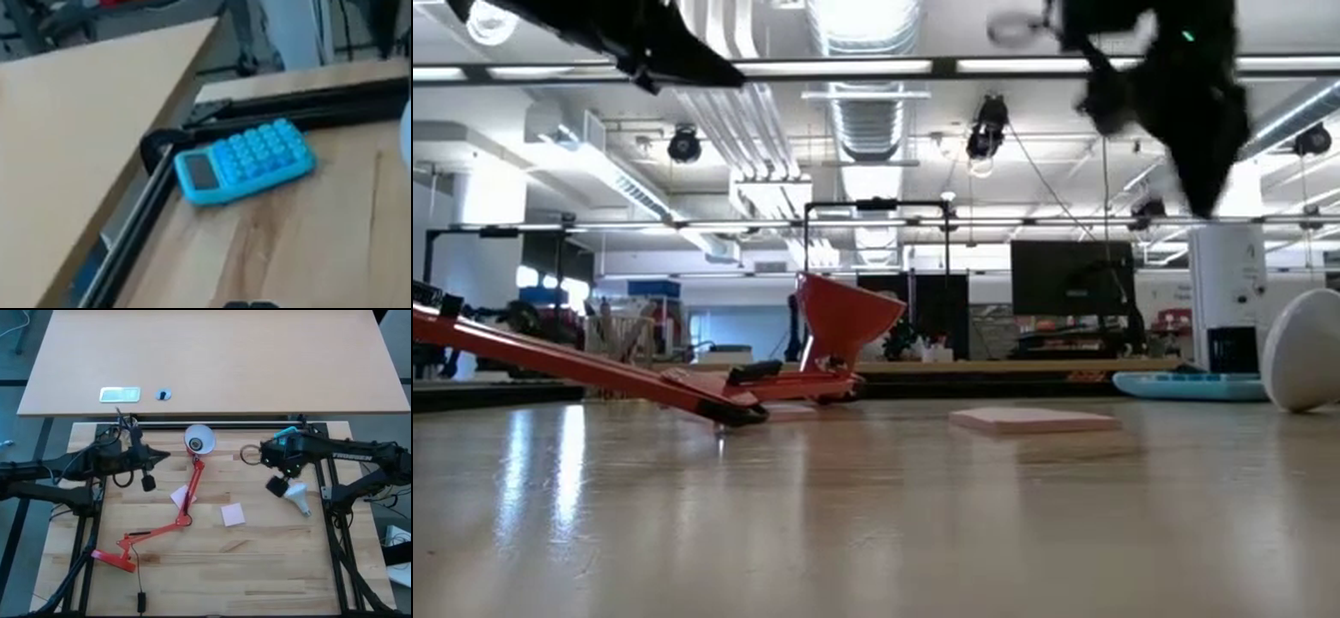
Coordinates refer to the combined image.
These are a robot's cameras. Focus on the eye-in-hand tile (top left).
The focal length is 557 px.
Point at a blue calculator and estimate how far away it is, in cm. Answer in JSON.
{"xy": [243, 161], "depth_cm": 63.8}
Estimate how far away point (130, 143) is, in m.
0.807
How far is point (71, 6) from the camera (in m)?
3.105
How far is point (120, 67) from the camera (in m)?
1.071
